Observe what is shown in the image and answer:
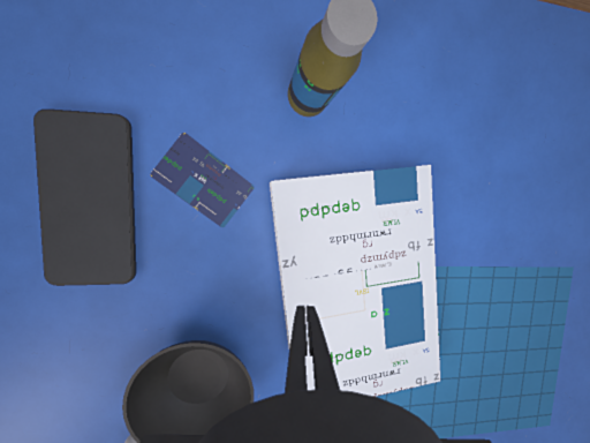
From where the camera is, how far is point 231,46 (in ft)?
0.833

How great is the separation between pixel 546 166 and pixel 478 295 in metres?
0.179

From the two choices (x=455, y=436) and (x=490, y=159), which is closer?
(x=490, y=159)

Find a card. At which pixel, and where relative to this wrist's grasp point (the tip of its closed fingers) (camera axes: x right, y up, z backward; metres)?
(202,180), offset (-0.098, 0.092, -0.103)

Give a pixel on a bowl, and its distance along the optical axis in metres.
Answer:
(186,390), 0.277 metres

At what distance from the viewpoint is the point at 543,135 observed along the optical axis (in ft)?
1.048

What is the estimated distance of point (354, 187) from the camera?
262 millimetres

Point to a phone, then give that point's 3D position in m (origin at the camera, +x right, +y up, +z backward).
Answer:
(85, 197), at (-0.190, 0.021, -0.240)

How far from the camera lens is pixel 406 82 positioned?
285mm

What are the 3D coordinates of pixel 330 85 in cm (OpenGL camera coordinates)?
(2.6, 10.0, -19.4)

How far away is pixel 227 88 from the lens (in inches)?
10.12

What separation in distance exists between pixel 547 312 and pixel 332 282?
311mm

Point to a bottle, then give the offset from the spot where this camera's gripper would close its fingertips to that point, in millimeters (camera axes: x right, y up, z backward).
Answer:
(331, 54), offset (17, 157, -9)

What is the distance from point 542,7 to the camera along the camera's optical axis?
302mm

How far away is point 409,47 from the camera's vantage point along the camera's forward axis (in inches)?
11.11

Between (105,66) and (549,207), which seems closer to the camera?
(105,66)

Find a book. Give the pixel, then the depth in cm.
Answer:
(363,272), 27.2 cm

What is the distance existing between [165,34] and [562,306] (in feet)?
1.852

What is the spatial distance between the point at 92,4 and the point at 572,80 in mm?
519

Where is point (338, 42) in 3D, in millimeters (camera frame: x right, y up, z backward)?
(25, 104, -153)

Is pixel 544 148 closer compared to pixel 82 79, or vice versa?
pixel 82 79

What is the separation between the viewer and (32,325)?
25.1cm
